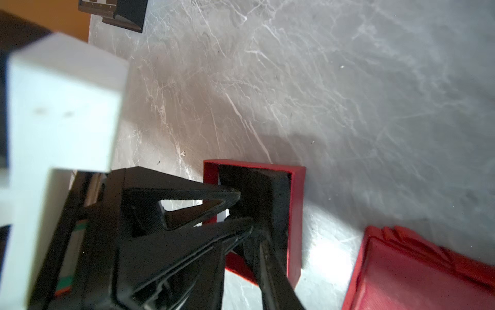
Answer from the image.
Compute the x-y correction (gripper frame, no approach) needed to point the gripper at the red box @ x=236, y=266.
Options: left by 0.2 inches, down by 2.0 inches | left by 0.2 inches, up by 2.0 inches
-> left by 0.2 inches, down by 2.0 inches
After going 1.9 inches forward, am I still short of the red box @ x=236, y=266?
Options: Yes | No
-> No
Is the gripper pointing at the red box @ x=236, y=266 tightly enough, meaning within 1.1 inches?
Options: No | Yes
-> No
